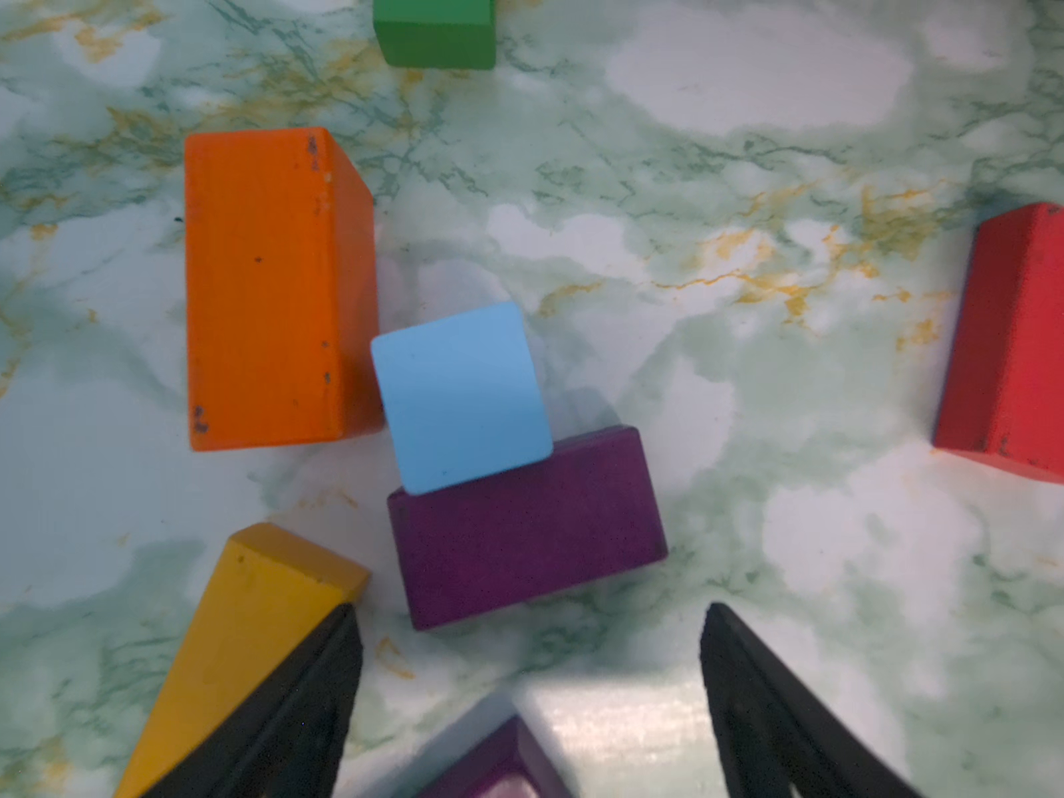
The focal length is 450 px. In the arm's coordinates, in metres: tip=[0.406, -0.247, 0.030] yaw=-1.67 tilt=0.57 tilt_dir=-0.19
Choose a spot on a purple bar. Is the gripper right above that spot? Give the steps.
Purple bar: pixel (525, 529)
Going straight down, the gripper lands at: (521, 614)
Gap right in the picture ~ 0.000 m
Gap up in the picture ~ 0.018 m
Picture right, in the arm's axes = (cos(yaw), sin(yaw)) = (cos(-1.67), sin(-1.67)) = (-0.099, -0.995)
Picture up, in the arm's axes = (-sin(yaw), cos(yaw)) = (0.995, -0.099)
Move = gap right * picture right + gap up * picture up = 0.000 * (-0.099, -0.995) + 0.018 * (0.995, -0.099) = (0.018, -0.002) m
Target = tip + move = (0.406, -0.247) + (0.018, -0.002) = (0.424, -0.249) m
Length of the move = sqrt(0.018**2 + (-0.002)**2) = 0.018 m
Lined up (within 0.02 m)? 0.018 < 0.02, so yes
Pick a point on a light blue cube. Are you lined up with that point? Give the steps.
Light blue cube: pixel (460, 397)
Going straight down, the gripper lands at: (521, 614)
Gap right in the picture ~ -0.014 m
Gap up in the picture ~ 0.046 m
Picture right, in the arm's axes = (cos(yaw), sin(yaw)) = (cos(-1.67), sin(-1.67)) = (-0.099, -0.995)
Picture up, in the arm's axes = (-sin(yaw), cos(yaw)) = (0.995, -0.099)
Move = gap right * picture right + gap up * picture up = -0.014 * (-0.099, -0.995) + 0.046 * (0.995, -0.099) = (0.047, 0.009) m
Target = tip + move = (0.406, -0.247) + (0.047, 0.009) = (0.453, -0.238) m
Length of the move = sqrt(0.047**2 + 0.009**2) = 0.048 m
Lined up (within 0.02 m)? 0.048 >= 0.02, so no
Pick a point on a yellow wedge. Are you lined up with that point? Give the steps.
Yellow wedge: pixel (249, 622)
Going straight down, the gripper lands at: (521, 614)
Gap right in the picture ~ -0.060 m
Gap up in the picture ~ 0.000 m
Picture right, in the arm's axes = (cos(yaw), sin(yaw)) = (cos(-1.67), sin(-1.67)) = (-0.099, -0.995)
Picture up, in the arm's axes = (-sin(yaw), cos(yaw)) = (0.995, -0.099)
Move = gap right * picture right + gap up * picture up = -0.060 * (-0.099, -0.995) + 0.000 * (0.995, -0.099) = (0.006, 0.060) m
Target = tip + move = (0.406, -0.247) + (0.006, 0.060) = (0.412, -0.187) m
Length of the move = sqrt(0.006**2 + 0.060**2) = 0.060 m
Lined up (within 0.02 m)? 0.060 >= 0.02, so no
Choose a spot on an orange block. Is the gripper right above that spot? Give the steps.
Orange block: pixel (276, 289)
Going straight down, the gripper lands at: (521, 614)
Gap right in the picture ~ -0.050 m
Gap up in the picture ~ 0.065 m
Picture right, in the arm's axes = (cos(yaw), sin(yaw)) = (cos(-1.67), sin(-1.67)) = (-0.099, -0.995)
Picture up, in the arm's axes = (-sin(yaw), cos(yaw)) = (0.995, -0.099)
Move = gap right * picture right + gap up * picture up = -0.050 * (-0.099, -0.995) + 0.065 * (0.995, -0.099) = (0.070, 0.043) m
Target = tip + move = (0.406, -0.247) + (0.070, 0.043) = (0.476, -0.204) m
Length of the move = sqrt(0.070**2 + 0.043**2) = 0.082 m
Lined up (within 0.02 m)? 0.082 >= 0.02, so no
